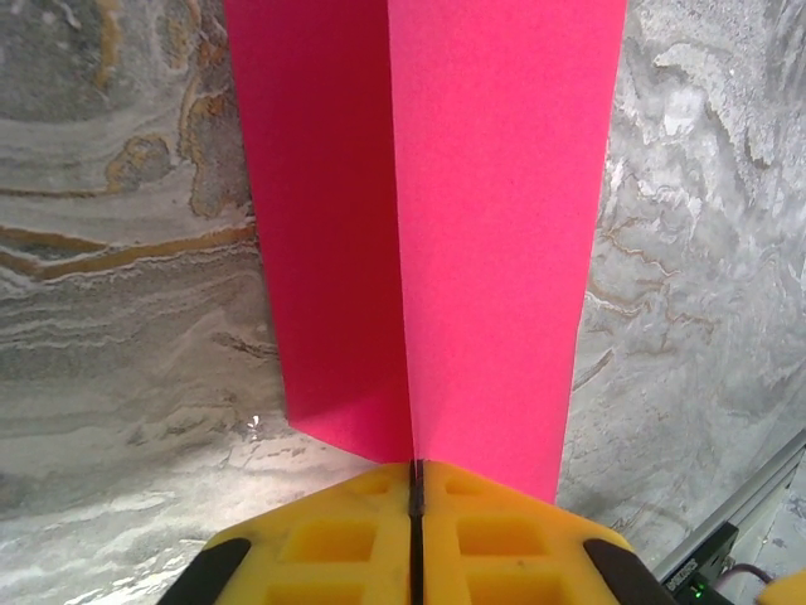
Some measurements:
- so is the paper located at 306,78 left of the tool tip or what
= yes
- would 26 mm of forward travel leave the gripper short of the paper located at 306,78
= no
